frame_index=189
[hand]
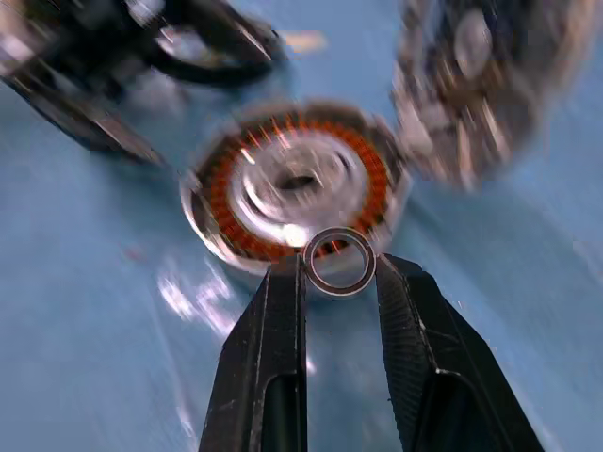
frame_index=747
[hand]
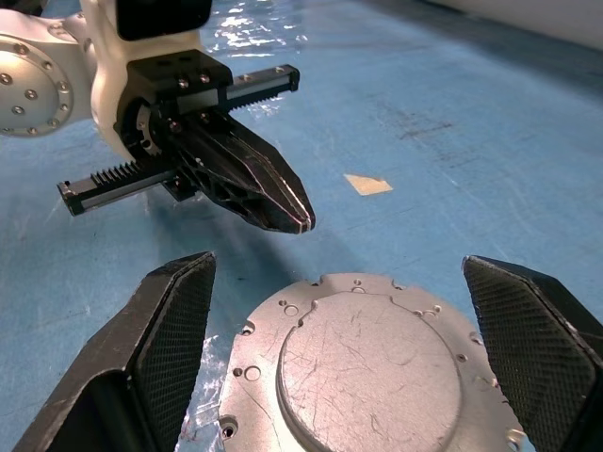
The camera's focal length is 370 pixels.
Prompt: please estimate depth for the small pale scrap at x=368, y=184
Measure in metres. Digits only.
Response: 0.273

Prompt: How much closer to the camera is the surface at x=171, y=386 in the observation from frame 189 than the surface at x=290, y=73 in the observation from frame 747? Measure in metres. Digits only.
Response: 0.044

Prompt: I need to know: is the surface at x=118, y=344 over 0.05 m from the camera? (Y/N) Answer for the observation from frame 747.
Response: Y

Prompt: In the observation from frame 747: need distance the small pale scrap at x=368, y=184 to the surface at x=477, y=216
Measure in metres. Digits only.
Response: 0.076

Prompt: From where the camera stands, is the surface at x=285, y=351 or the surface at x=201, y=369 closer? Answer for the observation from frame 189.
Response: surface at x=285, y=351

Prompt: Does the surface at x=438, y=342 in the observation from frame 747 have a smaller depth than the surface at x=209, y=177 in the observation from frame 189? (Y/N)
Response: Y

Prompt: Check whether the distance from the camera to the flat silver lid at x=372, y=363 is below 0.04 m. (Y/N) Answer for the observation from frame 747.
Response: N

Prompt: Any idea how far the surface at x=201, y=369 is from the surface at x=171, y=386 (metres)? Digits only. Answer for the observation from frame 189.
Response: 0.013

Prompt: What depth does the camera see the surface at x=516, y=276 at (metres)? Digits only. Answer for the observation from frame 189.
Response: 0.149

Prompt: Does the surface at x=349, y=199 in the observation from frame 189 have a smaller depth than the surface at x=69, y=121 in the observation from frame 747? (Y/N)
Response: Y

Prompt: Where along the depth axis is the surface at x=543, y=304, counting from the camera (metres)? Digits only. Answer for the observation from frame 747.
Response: 0.072

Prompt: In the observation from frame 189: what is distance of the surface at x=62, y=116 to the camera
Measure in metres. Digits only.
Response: 0.164

